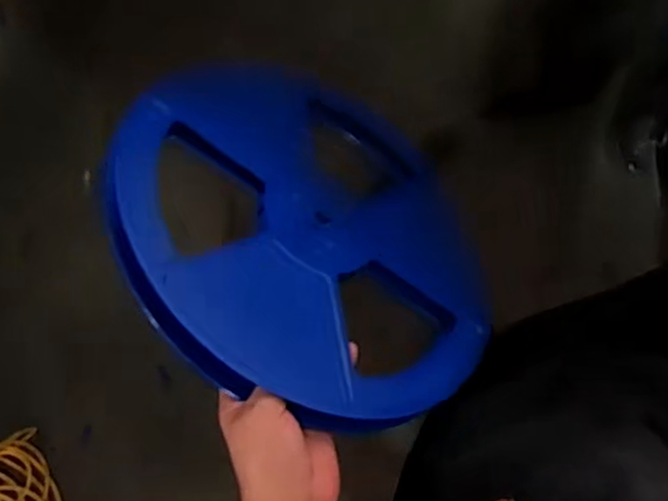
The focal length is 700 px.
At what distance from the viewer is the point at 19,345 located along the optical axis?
1390 mm

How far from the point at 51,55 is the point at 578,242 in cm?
107.1

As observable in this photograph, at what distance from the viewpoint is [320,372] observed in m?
0.479

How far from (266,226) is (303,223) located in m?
0.033

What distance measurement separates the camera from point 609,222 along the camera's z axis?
1.150 m

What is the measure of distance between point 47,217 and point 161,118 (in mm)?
989

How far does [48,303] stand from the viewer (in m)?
1.384

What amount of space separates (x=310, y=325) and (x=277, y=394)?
0.208 feet

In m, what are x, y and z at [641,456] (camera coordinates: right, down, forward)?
(0.176, 0.118, 0.415)

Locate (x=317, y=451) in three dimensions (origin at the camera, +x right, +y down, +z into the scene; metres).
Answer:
(-0.011, 0.132, 0.460)

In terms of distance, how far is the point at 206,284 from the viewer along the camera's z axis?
46.3 cm

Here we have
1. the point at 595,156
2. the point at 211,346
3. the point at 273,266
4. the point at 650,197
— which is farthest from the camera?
the point at 595,156

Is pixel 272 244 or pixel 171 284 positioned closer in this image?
pixel 171 284

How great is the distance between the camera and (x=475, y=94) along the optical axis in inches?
49.74

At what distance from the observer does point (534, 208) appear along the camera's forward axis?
128.3 centimetres

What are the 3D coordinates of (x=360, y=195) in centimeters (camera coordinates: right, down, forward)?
(2.2, -4.6, 59.2)

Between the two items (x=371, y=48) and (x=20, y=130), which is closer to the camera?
(x=371, y=48)

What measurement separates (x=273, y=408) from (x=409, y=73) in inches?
37.58

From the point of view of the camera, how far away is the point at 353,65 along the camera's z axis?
129.6cm

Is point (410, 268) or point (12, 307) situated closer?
point (410, 268)

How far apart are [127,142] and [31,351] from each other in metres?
1.055

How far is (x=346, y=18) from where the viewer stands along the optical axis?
1.285m

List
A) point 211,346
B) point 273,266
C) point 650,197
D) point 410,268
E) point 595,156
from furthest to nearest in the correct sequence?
point 595,156, point 650,197, point 410,268, point 273,266, point 211,346
